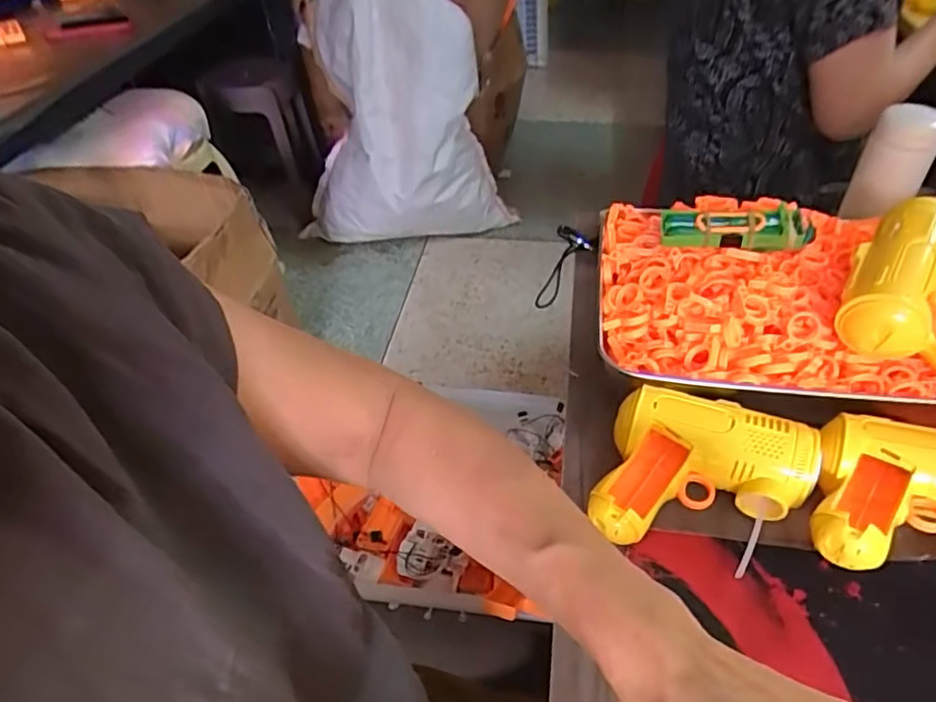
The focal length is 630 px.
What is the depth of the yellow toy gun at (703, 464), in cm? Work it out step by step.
Endpoints: (595, 486), (815, 486)
Real span: about 14.9 cm
Span in pixels = 815 - 595 = 220 px
Distance from the camera = focal length * real span / span in pixels = 630 * 14.9 / 220 = 42.7 cm
